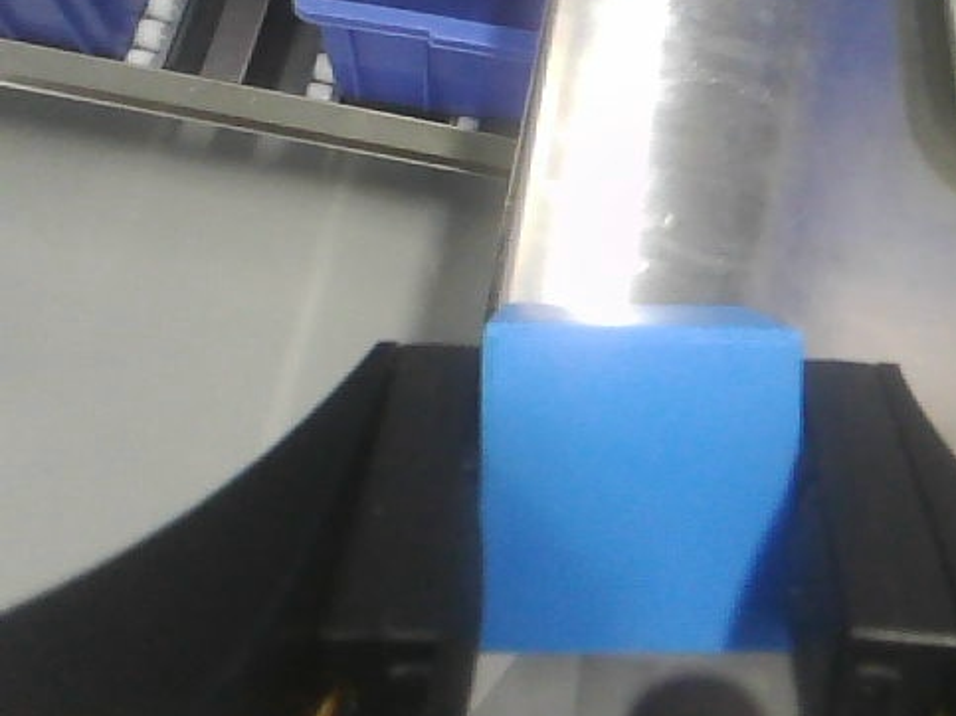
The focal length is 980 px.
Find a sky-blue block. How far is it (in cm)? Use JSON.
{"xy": [644, 477], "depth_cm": 10.3}
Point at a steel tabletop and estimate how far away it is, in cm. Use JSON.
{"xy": [792, 82], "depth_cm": 31.7}
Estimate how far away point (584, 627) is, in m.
0.104
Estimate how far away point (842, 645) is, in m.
0.078
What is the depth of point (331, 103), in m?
0.950
